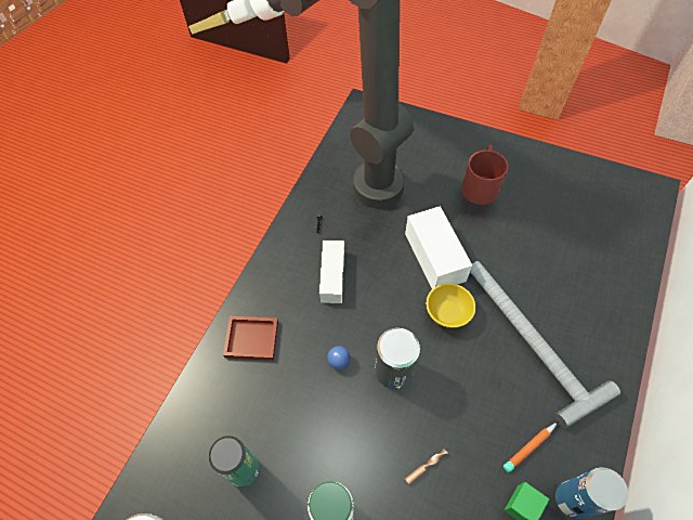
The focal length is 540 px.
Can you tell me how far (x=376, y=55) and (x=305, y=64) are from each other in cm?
201.3

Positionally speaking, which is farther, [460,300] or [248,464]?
[460,300]

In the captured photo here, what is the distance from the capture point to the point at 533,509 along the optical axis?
807 millimetres

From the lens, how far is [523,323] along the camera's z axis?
0.973 m

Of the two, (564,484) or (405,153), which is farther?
(405,153)

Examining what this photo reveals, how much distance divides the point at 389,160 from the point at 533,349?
0.428 metres

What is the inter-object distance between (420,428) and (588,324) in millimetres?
361

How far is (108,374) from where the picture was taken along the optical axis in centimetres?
192.2

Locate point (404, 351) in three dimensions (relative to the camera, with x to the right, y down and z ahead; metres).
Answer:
(0.089, 0.142, 0.848)

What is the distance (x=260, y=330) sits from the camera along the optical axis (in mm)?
995

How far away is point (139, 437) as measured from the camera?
5.941 ft

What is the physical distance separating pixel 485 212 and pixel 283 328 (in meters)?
0.474

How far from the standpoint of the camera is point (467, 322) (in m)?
0.966

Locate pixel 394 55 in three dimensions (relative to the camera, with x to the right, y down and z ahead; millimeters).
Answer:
(74, -317, 847)

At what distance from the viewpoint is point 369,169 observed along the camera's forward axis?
1.069 metres

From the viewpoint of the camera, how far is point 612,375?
3.123 ft

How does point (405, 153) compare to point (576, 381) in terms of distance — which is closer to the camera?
point (576, 381)
